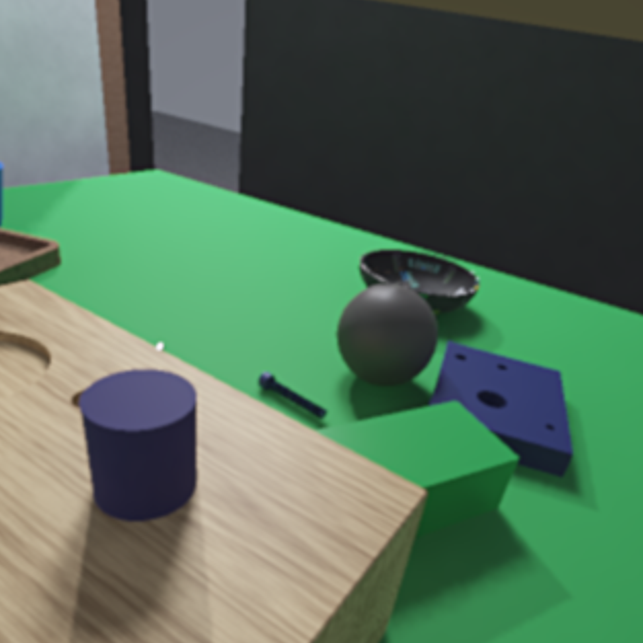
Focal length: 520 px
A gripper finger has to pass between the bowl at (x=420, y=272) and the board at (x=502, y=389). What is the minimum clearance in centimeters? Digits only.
5

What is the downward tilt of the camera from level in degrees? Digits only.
26

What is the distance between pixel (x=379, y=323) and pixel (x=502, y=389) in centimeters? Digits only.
8

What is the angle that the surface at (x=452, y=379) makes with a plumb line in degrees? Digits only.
90

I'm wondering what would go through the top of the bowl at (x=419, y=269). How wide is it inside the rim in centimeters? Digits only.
9

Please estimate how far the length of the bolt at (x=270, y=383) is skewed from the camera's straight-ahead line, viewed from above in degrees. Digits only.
53

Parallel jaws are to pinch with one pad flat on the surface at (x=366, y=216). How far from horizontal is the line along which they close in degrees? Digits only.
0

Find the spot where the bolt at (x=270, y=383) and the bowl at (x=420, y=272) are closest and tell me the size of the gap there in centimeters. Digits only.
13

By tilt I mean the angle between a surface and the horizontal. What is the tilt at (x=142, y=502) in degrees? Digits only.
90

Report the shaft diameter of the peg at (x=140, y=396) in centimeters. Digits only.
2

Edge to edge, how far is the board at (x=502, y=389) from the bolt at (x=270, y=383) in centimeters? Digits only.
5

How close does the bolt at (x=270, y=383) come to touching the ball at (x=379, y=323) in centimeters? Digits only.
3

